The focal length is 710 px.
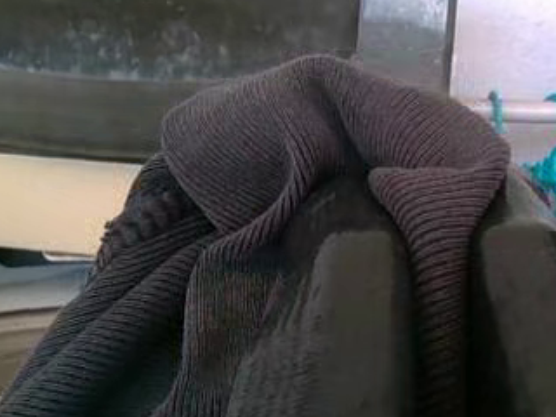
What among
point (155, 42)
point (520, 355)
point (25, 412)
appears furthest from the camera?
point (155, 42)

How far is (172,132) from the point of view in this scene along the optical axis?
0.105 meters

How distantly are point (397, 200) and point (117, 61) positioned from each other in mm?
445

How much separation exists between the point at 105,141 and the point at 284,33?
0.448 ft

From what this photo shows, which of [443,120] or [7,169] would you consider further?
[7,169]

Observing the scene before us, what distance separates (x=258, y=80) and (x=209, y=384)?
4.3cm

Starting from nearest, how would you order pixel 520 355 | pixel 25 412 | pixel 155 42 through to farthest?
pixel 520 355 → pixel 25 412 → pixel 155 42

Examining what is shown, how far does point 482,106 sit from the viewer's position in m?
0.501

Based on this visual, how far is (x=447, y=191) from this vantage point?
0.077 m

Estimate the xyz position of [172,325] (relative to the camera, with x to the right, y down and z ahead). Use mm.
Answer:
(-14, 15, 98)

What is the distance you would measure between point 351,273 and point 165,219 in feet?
0.150

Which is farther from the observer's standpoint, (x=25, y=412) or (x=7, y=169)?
(x=7, y=169)

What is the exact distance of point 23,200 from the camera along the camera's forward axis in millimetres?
510

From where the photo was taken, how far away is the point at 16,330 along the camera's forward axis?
0.533 meters

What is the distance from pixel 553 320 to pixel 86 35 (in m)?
0.474

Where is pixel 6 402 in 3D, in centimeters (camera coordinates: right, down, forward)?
(-3.3, 2.3, 9.4)

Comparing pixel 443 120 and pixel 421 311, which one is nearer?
pixel 421 311

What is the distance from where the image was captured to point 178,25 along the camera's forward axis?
0.477 meters

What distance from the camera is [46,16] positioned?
0.491 meters

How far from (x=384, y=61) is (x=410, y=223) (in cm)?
37.8

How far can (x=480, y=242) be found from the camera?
7.1 centimetres

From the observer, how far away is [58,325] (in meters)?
0.103

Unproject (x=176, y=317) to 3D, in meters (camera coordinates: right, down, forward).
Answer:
(-0.013, 0.014, 0.098)
